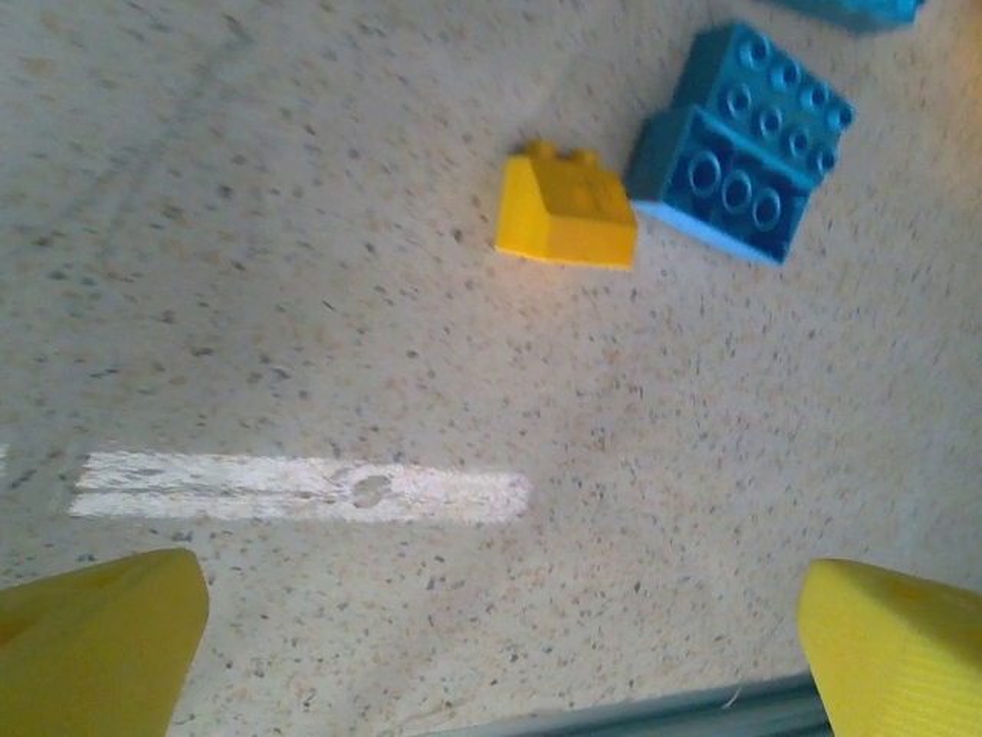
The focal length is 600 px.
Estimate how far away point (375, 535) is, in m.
0.203
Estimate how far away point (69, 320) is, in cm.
14.9
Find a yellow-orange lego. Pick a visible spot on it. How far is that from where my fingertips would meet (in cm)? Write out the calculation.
Where the fingertips would meet: pixel (499, 587), depth ≈ 9.3 cm
Yellow-orange lego: pixel (568, 214), depth ≈ 16.6 cm
Forward = object depth − fingertip depth = 16.6 − 9.3 = 7.3 cm
Right of the fingertips ≈ 2.0 cm
Down from the fingertips ≈ -7.7 cm
Distance = √(forward² + right² + down²) = √(7.3² + 2.0² + (-7.7)²) = 10.8 cm
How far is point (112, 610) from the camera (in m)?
0.073
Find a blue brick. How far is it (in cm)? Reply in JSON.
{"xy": [697, 177], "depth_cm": 19.3}
